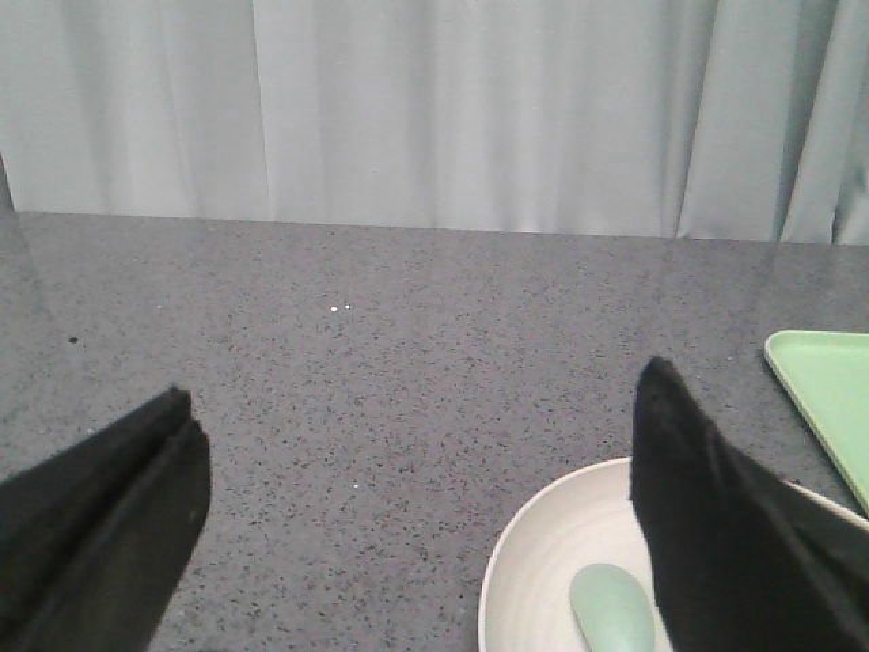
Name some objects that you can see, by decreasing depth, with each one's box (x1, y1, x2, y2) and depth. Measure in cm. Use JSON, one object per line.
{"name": "white curtain", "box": [0, 0, 869, 243], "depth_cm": 66.2}
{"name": "green tray", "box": [764, 330, 869, 513], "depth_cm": 49.7}
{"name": "white plate", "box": [478, 458, 653, 652], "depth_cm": 36.4}
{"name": "light green object", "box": [569, 564, 654, 652], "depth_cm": 31.6}

